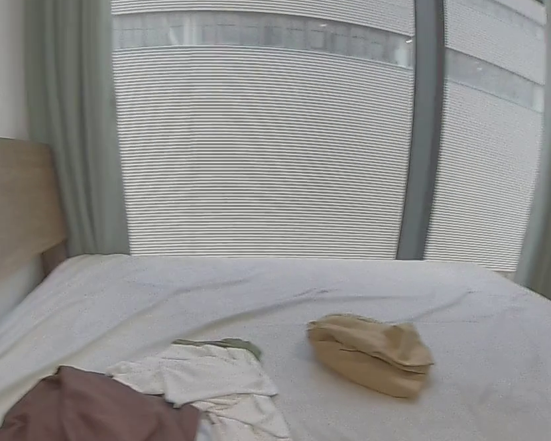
Q: how far between the surface at x=300, y=310 and the surface at x=156, y=265
A: 588 millimeters
Q: Depth-wise, the surface at x=119, y=189 or the surface at x=300, y=310: which comes first?
A: the surface at x=300, y=310
Q: the depth at the surface at x=301, y=50?
A: 1530 millimeters
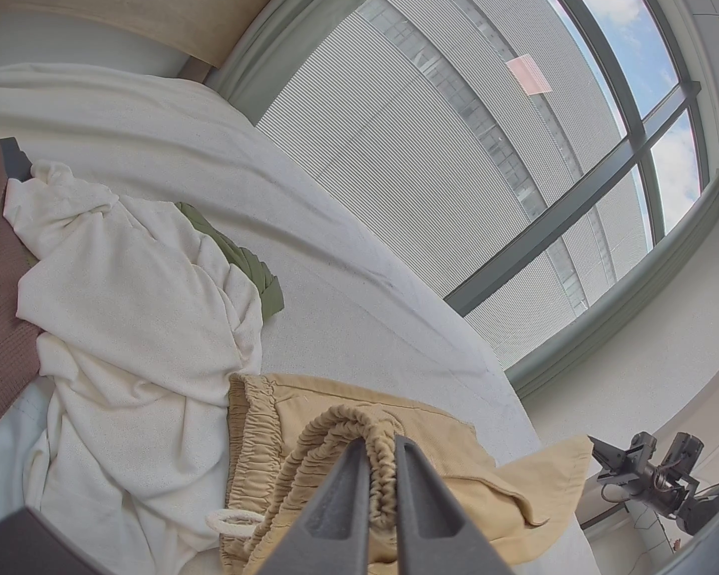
Q: how far between the surface at x=580, y=296 and the surface at x=184, y=190
A: 2008 millimeters
Q: Depth-wise, the surface at x=255, y=88 or the surface at x=577, y=303: which comes first?
A: the surface at x=255, y=88
Q: the depth at the surface at x=461, y=150?
A: 1058 millimeters
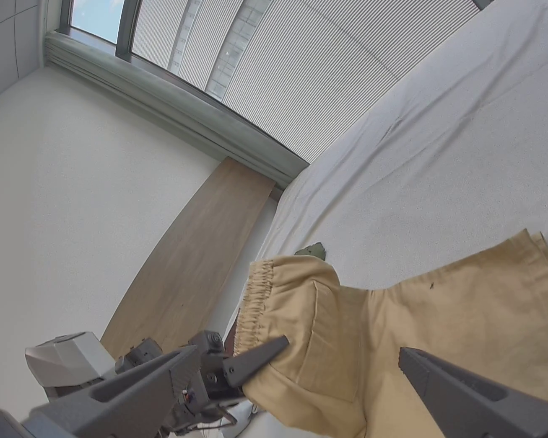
Q: how far between the surface at x=419, y=160 and the surface at x=127, y=172
A: 1394 millimeters
Q: Depth-wise, the surface at x=419, y=160 or the surface at x=357, y=155: which comes first?
A: the surface at x=419, y=160
Q: the depth at the surface at x=335, y=73?
A: 1005 millimeters
